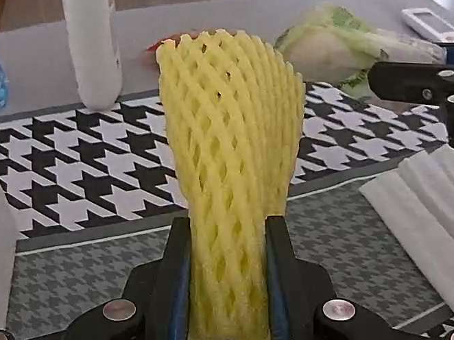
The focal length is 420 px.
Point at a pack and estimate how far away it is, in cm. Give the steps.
Location: (334, 49)
Edge pixels: (344, 89), (369, 24)
Size in the image = sqrt((369 - 344)^2 + (89 - 24)^2) = 70 px
Real size ≈ 3.6 cm
Distance = focal length * real size / size in the image = 420 * 3.6 / 70 = 21.6 cm
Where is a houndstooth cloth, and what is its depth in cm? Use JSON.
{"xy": [87, 172], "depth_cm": 28.2}
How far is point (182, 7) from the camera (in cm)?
47.6
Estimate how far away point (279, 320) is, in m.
0.081
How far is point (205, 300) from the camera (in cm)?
10.3
